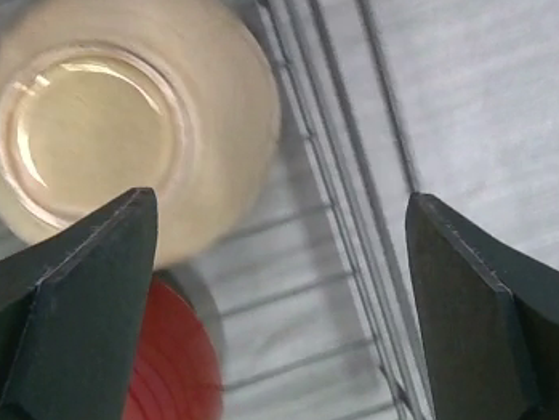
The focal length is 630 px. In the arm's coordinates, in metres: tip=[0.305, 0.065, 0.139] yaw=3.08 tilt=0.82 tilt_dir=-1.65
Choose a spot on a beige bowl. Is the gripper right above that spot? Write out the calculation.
Beige bowl: at (128, 82)
Where the gripper would land: (276, 159)
Offset right in the image ≈ -0.044 m
Offset up in the image ≈ 0.030 m
Image right, in the arm's axes = (cos(yaw), sin(yaw)) = (cos(3.08), sin(3.08)) = (-0.998, 0.062)
Image up, in the arm's axes = (-sin(yaw), cos(yaw)) = (-0.062, -0.998)
Move = offset right * image right + offset up * image up = -0.044 * (-0.998, 0.062) + 0.030 * (-0.062, -0.998) = (0.042, -0.033) m
Goal = tip + move = (0.305, 0.065) + (0.042, -0.033) = (0.347, 0.032) m
Length of the move = sqrt(0.042^2 + (-0.033)^2) = 0.053 m
Lined up (within 0.02 m)? 0.053 >= 0.02, so no
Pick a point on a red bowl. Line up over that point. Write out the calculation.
Red bowl: at (175, 398)
Where the gripper would land: (276, 159)
Offset right in the image ≈ -0.034 m
Offset up in the image ≈ -0.076 m
Image right, in the arm's axes = (cos(yaw), sin(yaw)) = (cos(3.08), sin(3.08)) = (-0.998, 0.062)
Image up, in the arm's axes = (-sin(yaw), cos(yaw)) = (-0.062, -0.998)
Move = offset right * image right + offset up * image up = -0.034 * (-0.998, 0.062) + (-0.076) * (-0.062, -0.998) = (0.039, 0.074) m
Goal = tip + move = (0.305, 0.065) + (0.039, 0.074) = (0.344, 0.139) m
Length of the move = sqrt(0.039^2 + 0.074^2) = 0.084 m
Lined up before moving (within 0.02 m)? 0.084 >= 0.02, so no
